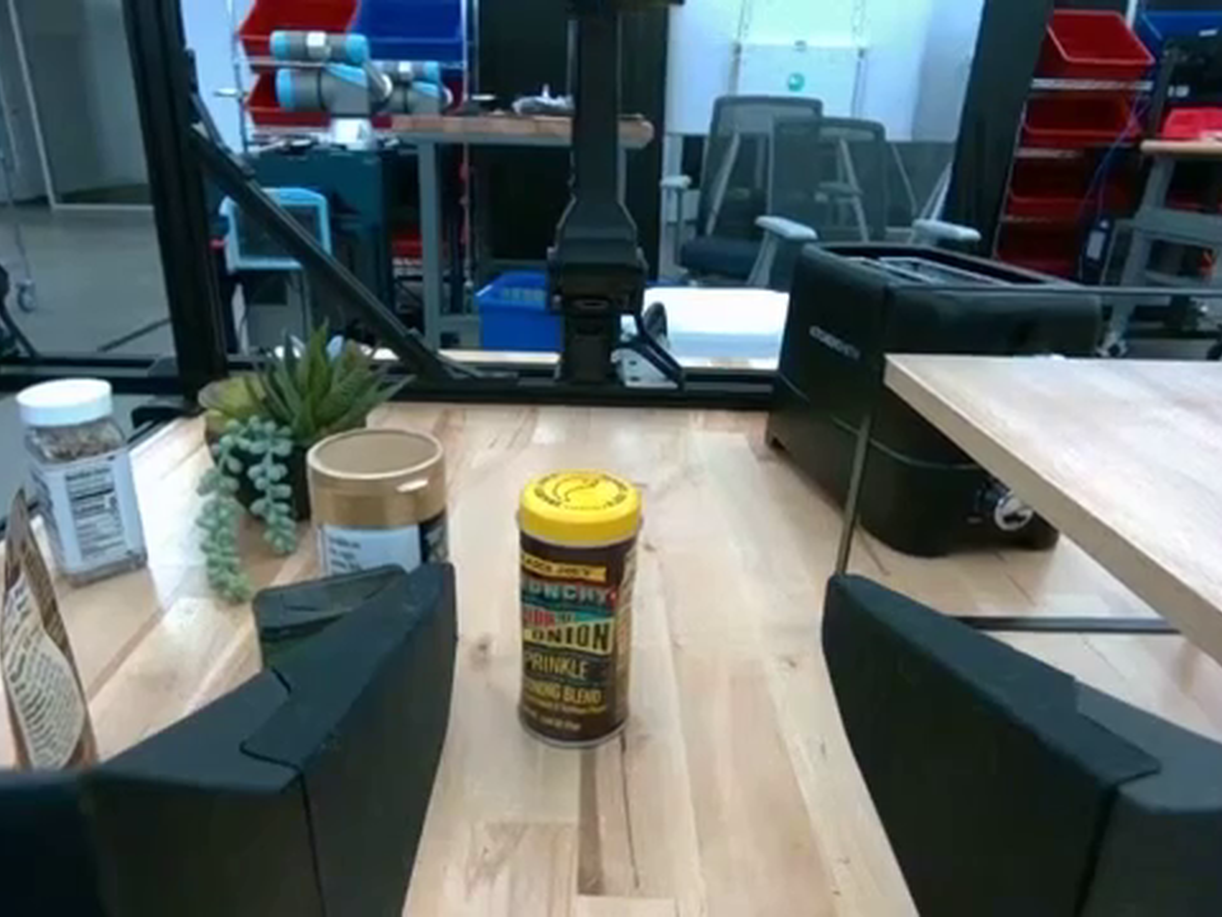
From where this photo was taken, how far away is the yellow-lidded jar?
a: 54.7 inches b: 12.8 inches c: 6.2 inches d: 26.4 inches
b
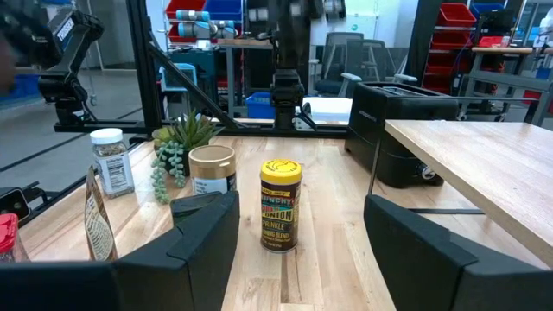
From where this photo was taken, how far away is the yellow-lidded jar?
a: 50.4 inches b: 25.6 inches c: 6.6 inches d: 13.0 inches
d
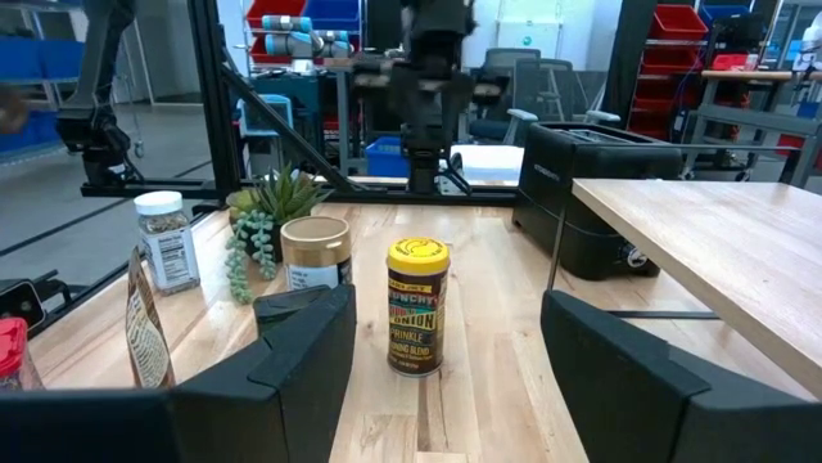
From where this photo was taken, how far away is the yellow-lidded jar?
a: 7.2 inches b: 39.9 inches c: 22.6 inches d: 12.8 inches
d
